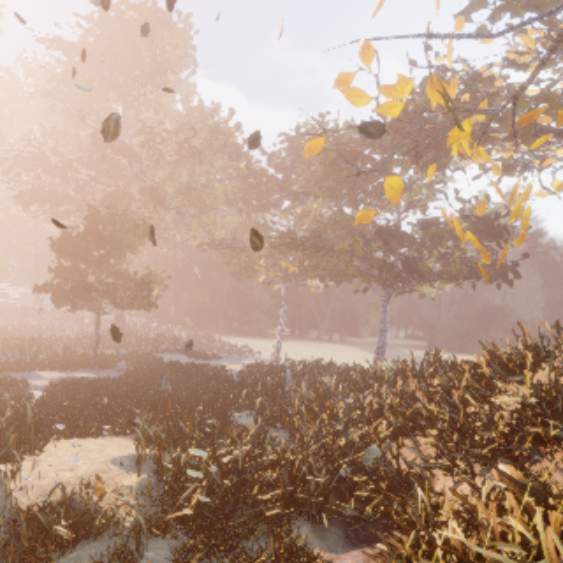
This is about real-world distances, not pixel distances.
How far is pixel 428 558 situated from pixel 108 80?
1655 inches

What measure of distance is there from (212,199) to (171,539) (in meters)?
39.2

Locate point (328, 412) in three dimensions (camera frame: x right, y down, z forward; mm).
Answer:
(1288, 3978, 16999)

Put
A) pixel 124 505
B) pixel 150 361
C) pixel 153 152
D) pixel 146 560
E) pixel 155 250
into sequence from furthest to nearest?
1. pixel 155 250
2. pixel 153 152
3. pixel 150 361
4. pixel 124 505
5. pixel 146 560

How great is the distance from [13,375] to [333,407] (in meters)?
17.4

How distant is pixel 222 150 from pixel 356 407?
3250 cm

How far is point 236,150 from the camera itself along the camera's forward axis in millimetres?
45145

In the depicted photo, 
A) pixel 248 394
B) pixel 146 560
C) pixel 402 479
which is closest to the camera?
pixel 146 560

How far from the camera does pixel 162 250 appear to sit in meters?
72.0

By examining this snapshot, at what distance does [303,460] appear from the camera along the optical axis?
46.2 feet

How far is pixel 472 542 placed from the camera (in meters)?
7.83

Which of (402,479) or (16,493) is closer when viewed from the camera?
(16,493)

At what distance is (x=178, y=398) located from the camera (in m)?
21.1

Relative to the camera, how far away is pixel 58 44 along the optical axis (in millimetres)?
41386

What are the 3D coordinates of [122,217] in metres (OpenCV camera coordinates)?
(-9.08, -3.55, 31.08)

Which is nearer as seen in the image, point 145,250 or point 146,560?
point 146,560

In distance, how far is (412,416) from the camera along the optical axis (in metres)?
16.2

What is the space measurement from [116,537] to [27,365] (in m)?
20.4

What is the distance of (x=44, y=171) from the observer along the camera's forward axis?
4015cm

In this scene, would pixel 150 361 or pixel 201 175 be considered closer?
pixel 150 361

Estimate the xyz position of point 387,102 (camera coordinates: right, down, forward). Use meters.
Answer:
(2.31, -4.06, 14.21)

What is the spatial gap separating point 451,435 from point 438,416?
2.04 metres

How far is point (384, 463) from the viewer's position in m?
13.6
